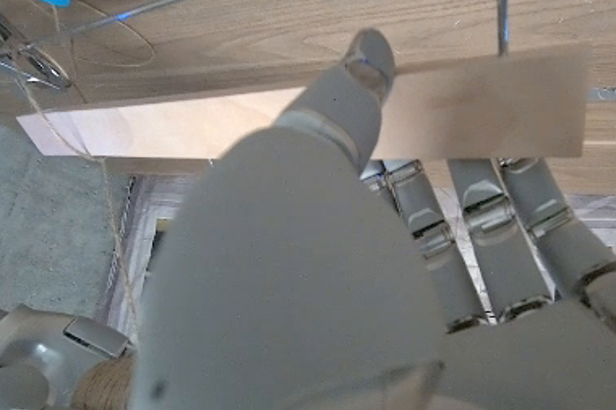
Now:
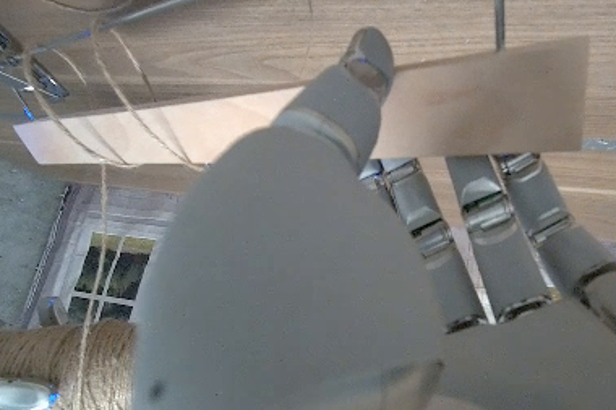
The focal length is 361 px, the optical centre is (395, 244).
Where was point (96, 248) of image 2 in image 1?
[161, 232]
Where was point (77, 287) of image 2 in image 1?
[147, 268]
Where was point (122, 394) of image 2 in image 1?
hidden
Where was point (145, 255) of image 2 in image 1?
hidden
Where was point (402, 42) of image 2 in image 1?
[437, 6]
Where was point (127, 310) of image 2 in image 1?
hidden
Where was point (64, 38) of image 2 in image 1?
[128, 37]
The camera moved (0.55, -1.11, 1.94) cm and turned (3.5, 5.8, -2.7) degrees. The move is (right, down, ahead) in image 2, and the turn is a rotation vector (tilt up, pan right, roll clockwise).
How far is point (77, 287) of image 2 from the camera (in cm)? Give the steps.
Same point in image 1: (147, 268)
Lens distortion: small
Corrected for the turn = (147, 268) rotated by (-3.5, -5.8, 2.7) degrees = (86, 279)
Parallax in x = 86 - 77 = 9 px, too small to triangulate
Estimated depth ≈ 77.7 cm
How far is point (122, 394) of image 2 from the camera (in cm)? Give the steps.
Same point in image 1: hidden, so can't triangulate
Estimated depth ≈ 25.0 cm
